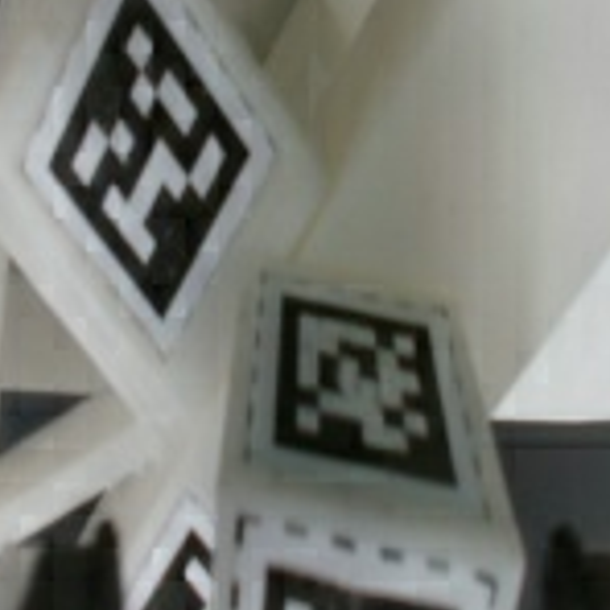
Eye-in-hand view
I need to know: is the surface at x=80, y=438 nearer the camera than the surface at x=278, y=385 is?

no

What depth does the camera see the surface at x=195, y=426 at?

Approximately 9.9cm.

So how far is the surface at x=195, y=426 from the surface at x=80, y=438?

Roughly 2.6cm.

